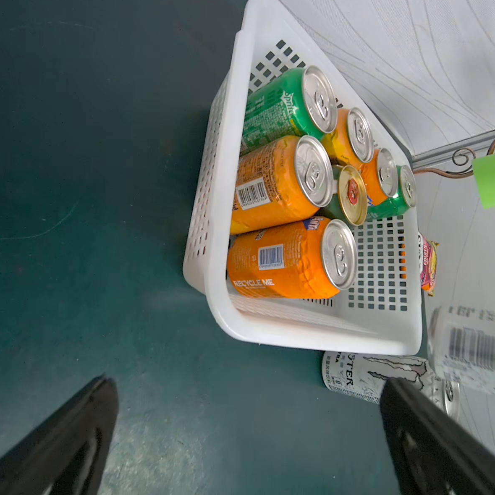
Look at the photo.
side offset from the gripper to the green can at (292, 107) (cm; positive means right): 3.4
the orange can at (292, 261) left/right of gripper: right
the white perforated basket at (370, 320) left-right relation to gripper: right
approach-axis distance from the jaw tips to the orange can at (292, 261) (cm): 12.8
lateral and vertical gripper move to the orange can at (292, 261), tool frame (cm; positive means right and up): [3.3, -3.0]
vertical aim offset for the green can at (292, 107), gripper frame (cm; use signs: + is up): 7.1
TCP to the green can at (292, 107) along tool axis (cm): 18.4
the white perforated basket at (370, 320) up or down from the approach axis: down
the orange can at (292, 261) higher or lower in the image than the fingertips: higher
